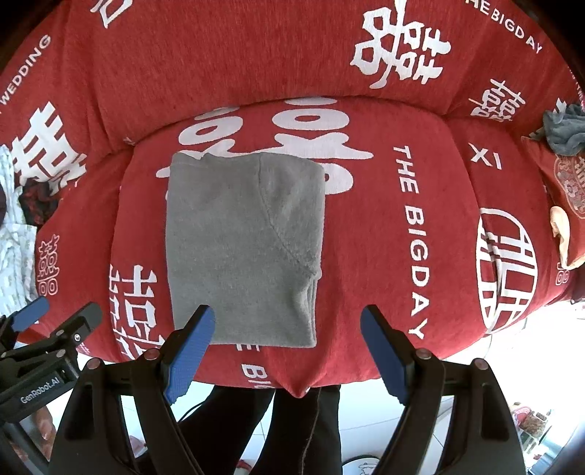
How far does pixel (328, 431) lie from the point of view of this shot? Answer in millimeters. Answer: 310 mm
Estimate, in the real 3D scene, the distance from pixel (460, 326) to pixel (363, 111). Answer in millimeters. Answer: 436 mm
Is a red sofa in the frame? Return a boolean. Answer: true
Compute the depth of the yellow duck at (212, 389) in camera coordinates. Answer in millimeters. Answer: I can't find the yellow duck in this picture.
